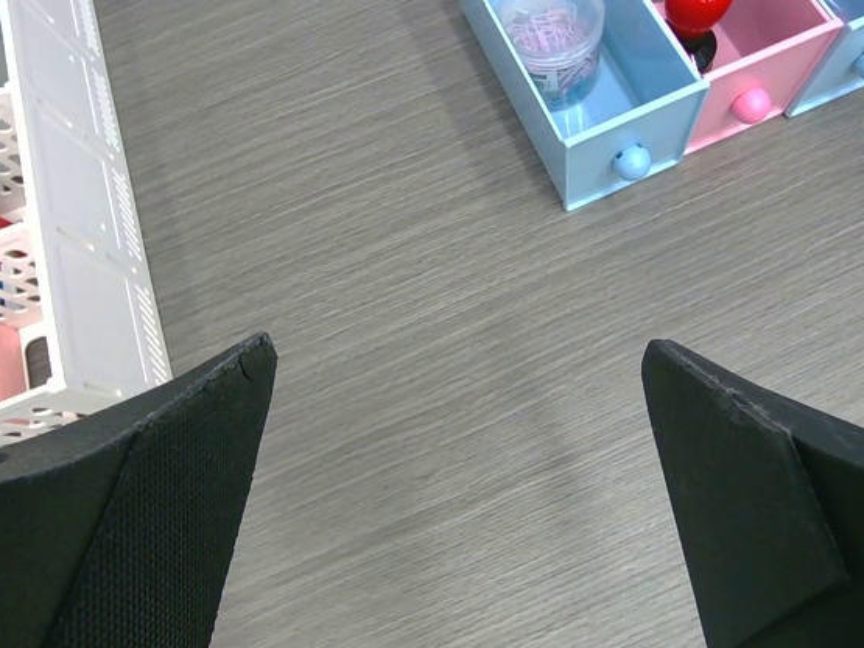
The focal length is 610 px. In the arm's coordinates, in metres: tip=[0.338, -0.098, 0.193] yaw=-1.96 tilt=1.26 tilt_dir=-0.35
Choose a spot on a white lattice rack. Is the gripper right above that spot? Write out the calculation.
White lattice rack: pixel (73, 212)
Where the gripper would land: (503, 440)
Error right in the picture ≈ -0.210 m
Error up in the picture ≈ 0.105 m
Picture right, in the arm's axes = (cos(yaw), sin(yaw)) = (cos(-1.96), sin(-1.96)) = (-0.379, -0.925)
Picture up, in the arm's axes = (-sin(yaw), cos(yaw)) = (0.925, -0.379)
Move = error right × picture right + error up × picture up = -0.210 × (-0.379, -0.925) + 0.105 × (0.925, -0.379) = (0.177, 0.154) m
Goal = tip + move = (0.338, -0.098) + (0.177, 0.154) = (0.515, 0.056) m
Length of the move = √(0.177² + 0.154²) = 0.235 m
Lined up (within 0.02 m)? 0.235 ≥ 0.02, so no
